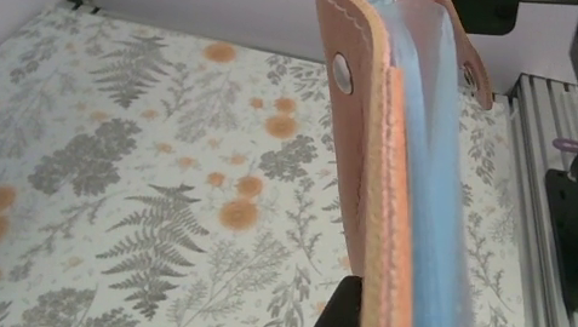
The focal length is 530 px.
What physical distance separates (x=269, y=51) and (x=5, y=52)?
0.364 m

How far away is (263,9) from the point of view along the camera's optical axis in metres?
0.832

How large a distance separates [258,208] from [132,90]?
0.251 meters

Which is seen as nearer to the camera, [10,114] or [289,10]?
[10,114]

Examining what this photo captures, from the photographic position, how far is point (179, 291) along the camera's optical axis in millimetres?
532

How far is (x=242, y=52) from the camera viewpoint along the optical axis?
787 mm

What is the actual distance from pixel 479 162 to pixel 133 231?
420mm

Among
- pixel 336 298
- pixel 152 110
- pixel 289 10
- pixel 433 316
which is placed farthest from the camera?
pixel 289 10

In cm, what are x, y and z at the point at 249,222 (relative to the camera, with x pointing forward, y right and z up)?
(58.8, -4.0, -6.2)

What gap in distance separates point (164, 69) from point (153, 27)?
103 mm

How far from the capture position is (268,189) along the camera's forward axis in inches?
24.42

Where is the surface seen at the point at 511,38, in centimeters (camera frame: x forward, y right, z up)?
(75.8, 34.5, 19.4)

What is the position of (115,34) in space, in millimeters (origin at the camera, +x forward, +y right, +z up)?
(795, -246, 188)

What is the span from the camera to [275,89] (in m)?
0.739

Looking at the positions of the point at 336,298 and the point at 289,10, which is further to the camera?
the point at 289,10

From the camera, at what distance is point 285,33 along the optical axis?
33.60 inches

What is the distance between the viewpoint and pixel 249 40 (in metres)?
0.882

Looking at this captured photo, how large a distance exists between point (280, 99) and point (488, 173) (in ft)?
0.972

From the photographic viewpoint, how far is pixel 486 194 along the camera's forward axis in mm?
630

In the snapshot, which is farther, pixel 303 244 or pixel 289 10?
pixel 289 10

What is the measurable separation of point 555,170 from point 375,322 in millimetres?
683

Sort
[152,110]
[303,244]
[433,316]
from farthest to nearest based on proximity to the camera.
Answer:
[152,110] → [303,244] → [433,316]

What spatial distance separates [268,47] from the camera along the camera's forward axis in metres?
0.882
